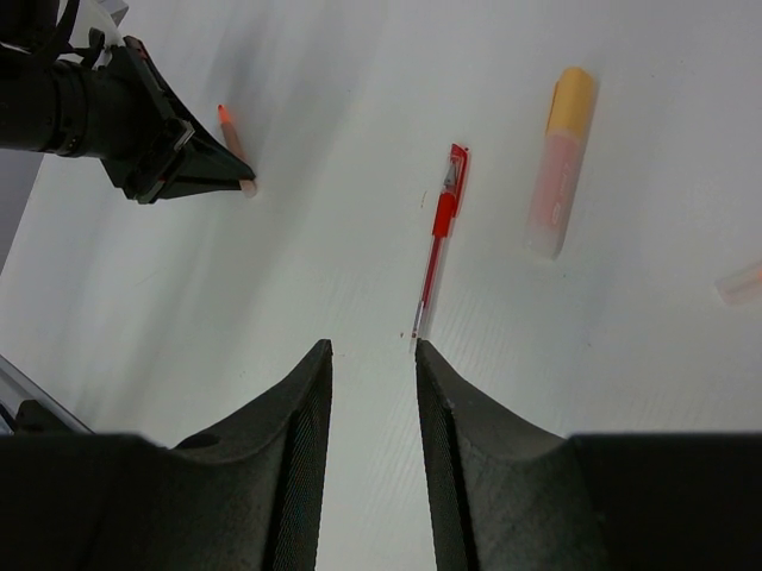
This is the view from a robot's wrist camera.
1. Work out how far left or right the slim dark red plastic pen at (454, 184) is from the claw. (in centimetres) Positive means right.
5.5
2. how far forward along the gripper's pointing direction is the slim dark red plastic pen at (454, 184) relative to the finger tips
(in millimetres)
178
